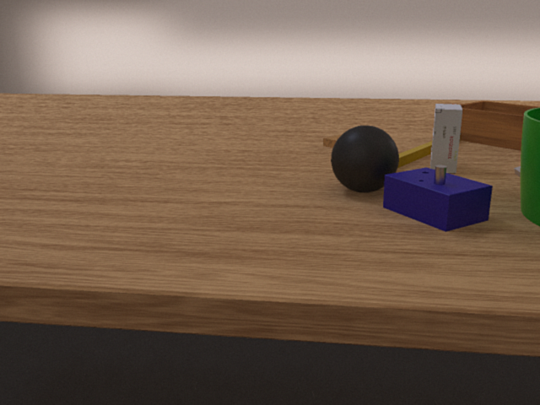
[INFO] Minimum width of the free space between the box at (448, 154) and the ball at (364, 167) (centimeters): 8.4
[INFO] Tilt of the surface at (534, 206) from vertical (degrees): 7
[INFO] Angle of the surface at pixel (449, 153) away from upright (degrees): 0
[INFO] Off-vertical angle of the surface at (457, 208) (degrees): 0
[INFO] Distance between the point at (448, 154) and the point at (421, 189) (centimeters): 17.7
